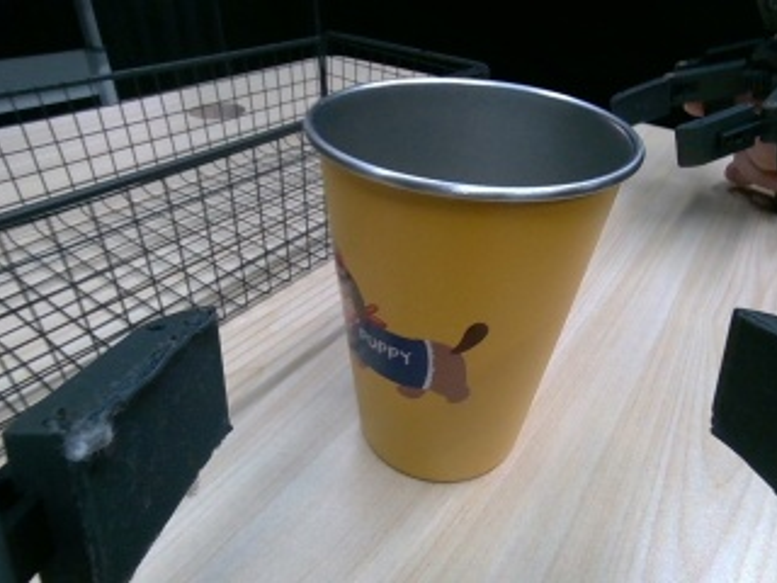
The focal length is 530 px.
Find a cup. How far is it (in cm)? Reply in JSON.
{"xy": [460, 273], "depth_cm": 11.7}
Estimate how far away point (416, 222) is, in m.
0.11
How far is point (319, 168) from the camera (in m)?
0.38
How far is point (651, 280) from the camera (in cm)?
28.4
